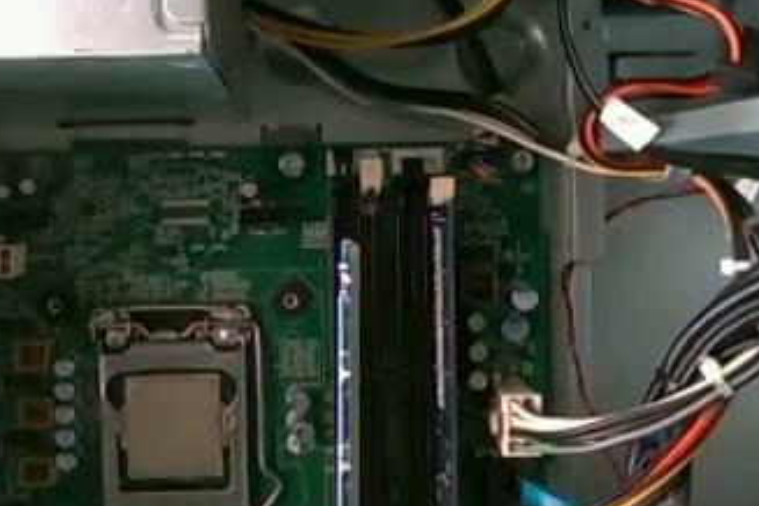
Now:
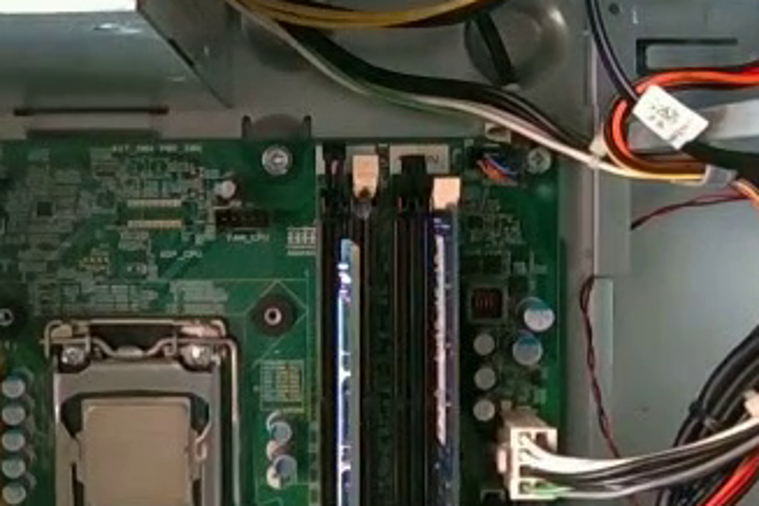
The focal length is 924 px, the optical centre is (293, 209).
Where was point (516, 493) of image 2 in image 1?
[506, 451]
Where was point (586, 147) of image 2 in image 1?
[563, 149]
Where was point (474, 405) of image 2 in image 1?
[469, 376]
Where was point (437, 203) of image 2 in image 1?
[434, 199]
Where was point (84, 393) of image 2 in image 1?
[126, 371]
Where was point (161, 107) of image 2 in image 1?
[189, 119]
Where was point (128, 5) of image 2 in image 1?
[195, 49]
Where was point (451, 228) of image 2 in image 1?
[447, 221]
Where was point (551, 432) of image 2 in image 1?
[536, 398]
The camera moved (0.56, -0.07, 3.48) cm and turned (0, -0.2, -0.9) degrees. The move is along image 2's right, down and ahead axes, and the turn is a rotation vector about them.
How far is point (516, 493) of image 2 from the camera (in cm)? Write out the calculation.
Match in image 1: (506, 451)
Lens distortion: small
Without the rotation = (506, 451) rotated by (0, 0.2, 0.9) degrees = (506, 455)
Shift in y = 455 − 493 = -38 px
Pixels from centre = 455 − 209 = 246 px
Depth = (focal length × move down − pixels from centre × move ahead) ÷ shift = (924 × (-0.07) − 246 × 3.48) ÷ (-38) = (-64.68 − 856.08) ÷ (-38) = -920.76 ÷ (-38) = 24.2 cm
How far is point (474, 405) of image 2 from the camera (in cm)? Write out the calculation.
Match in image 1: (469, 376)
Lens distortion: small
Without the rotation = (469, 376) rotated by (0, 0.2, 0.9) degrees = (470, 379)
Shift in y = 379 − 405 = -26 px
Pixels from centre = 379 − 209 = 170 px
Depth = (focal length × move down − pixels from centre × move ahead) ÷ shift = (924 × (-0.07) − 170 × 3.48) ÷ (-26) = (-64.68 − 591.6) ÷ (-26) = -656.28 ÷ (-26) = 25.2 cm
